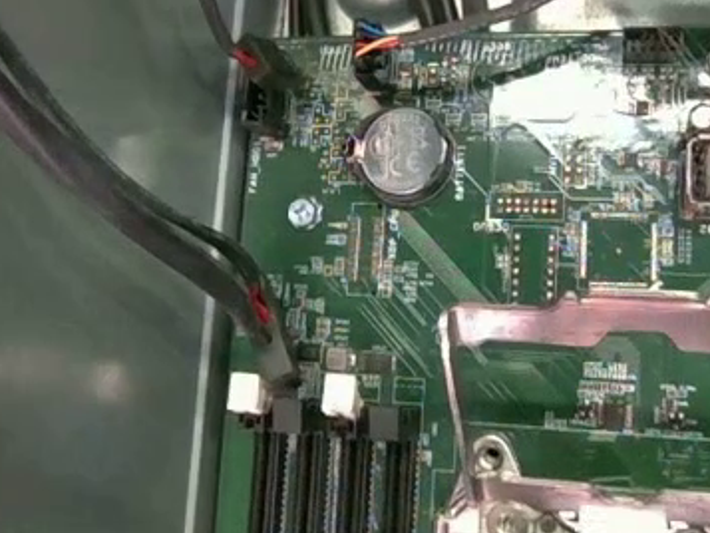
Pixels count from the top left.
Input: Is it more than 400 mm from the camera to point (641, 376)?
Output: No.
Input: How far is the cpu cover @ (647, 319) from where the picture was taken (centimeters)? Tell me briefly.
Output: From where the picture was taken, the cpu cover @ (647, 319) is about 15.5 cm away.
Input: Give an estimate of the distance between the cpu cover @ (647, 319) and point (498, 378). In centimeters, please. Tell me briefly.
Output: Measured in 3D, the distance from the cpu cover @ (647, 319) to point (498, 378) is 3.3 cm.
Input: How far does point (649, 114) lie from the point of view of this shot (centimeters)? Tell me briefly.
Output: From where the picture was taken, point (649, 114) is about 15.6 cm away.
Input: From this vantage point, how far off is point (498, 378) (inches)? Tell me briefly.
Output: Measured from the camera, point (498, 378) is 6.4 in away.
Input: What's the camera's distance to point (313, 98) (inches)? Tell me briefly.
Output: Measured from the camera, point (313, 98) is 6.9 in away.
